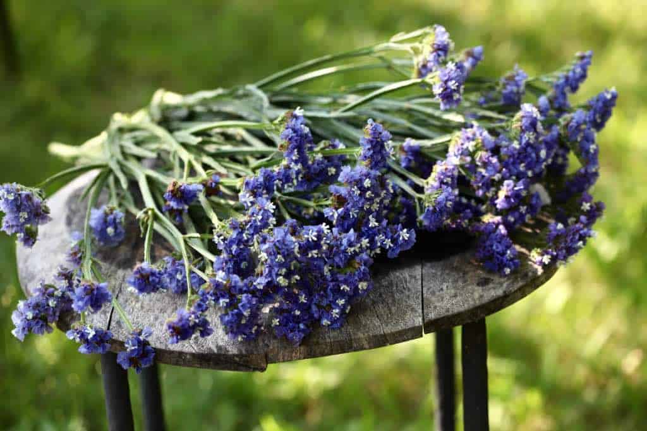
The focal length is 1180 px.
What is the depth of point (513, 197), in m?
0.814
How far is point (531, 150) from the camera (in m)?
0.822
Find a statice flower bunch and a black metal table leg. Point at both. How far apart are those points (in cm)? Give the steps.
Statice flower bunch: at (317, 193), depth ≈ 80.9 cm
Black metal table leg: at (475, 376), depth ≈ 86.7 cm
Offset across the image ≈ 17.6 cm
Depth offset = 86.7 - 80.9 = 5.8 cm
Distance = √(offset across the image² + depth offset²) = √(17.6² + 5.8²) = 18.5 cm
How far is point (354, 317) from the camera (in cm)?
79.1
